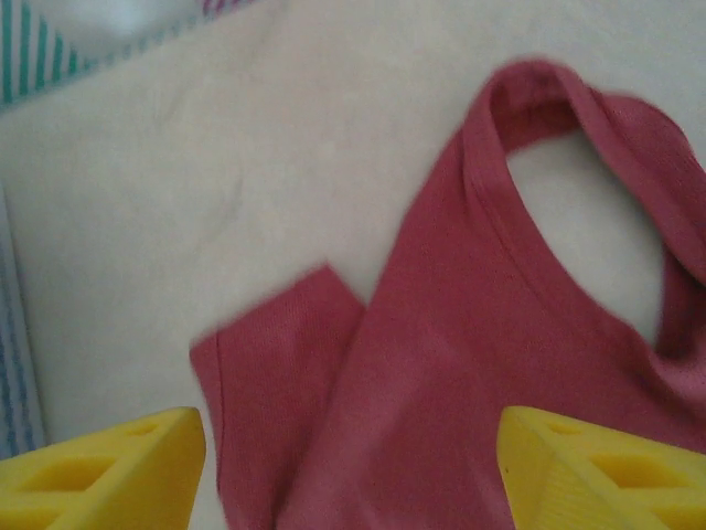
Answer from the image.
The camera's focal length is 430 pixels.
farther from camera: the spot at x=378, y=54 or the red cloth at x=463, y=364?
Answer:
the spot at x=378, y=54
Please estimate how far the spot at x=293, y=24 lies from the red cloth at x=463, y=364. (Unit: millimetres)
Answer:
230 millimetres
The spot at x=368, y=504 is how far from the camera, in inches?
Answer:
8.3 inches
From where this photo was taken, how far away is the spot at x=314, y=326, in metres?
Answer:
0.230 metres
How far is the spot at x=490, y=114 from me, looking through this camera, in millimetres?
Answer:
211 millimetres
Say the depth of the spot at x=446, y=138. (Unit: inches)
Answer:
9.6 inches
